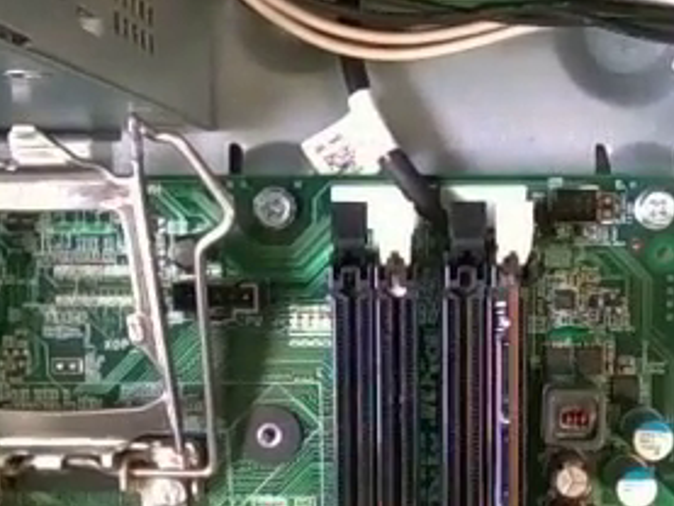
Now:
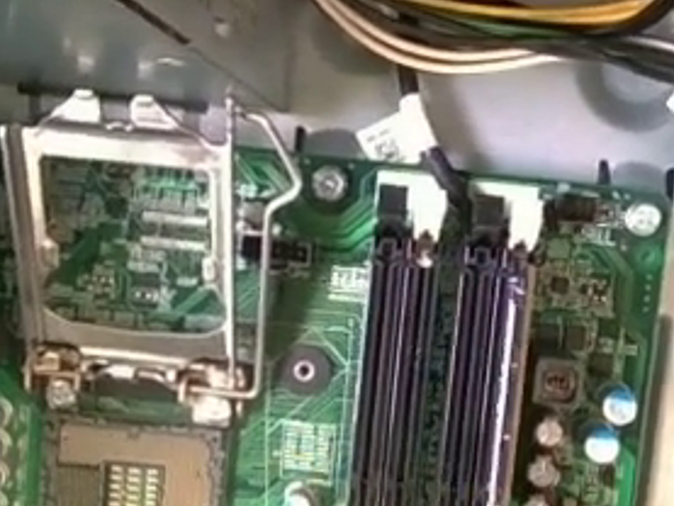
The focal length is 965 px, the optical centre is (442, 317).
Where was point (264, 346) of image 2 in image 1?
[215, 412]
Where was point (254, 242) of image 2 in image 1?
[188, 288]
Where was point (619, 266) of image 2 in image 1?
[632, 269]
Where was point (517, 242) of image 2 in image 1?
[506, 254]
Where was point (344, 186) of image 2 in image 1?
[292, 209]
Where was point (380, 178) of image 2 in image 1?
[334, 195]
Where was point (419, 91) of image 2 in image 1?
[370, 85]
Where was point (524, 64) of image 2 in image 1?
[493, 39]
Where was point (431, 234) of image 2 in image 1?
[401, 256]
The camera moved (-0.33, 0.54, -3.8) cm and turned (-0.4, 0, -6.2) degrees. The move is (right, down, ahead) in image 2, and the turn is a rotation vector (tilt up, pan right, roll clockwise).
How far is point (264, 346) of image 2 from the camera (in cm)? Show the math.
Same point in image 1: (215, 412)
Lens distortion: small
With the camera's turn undone = (215, 412) rotated by (0.4, 0, 6.2) degrees = (207, 380)
Disparity in x = 207 − 264 = -57 px
Pixels from centre = 207 − 442 = -235 px
Depth = (focal length × move right − pixels from centre × move ahead) ÷ disparity = (965 × (-0.33) − (-235) × (-3.8)) ÷ (-57) = (-318.45 − 893) ÷ (-57) = -1211.45 ÷ (-57) = 21.3 cm
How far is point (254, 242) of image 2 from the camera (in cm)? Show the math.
Same point in image 1: (188, 288)
Lens distortion: small
With the camera's turn undone = (188, 288) rotated by (0.4, 0, 6.2) degrees = (193, 254)
Disparity in x = 193 − 254 = -61 px
Pixels from centre = 193 − 442 = -249 px
Depth = (focal length × move right − pixels from centre × move ahead) ÷ disparity = (965 × (-0.33) − (-249) × (-3.8)) ÷ (-61) = (-318.45 − 946.2) ÷ (-61) = -1264.65 ÷ (-61) = 20.7 cm
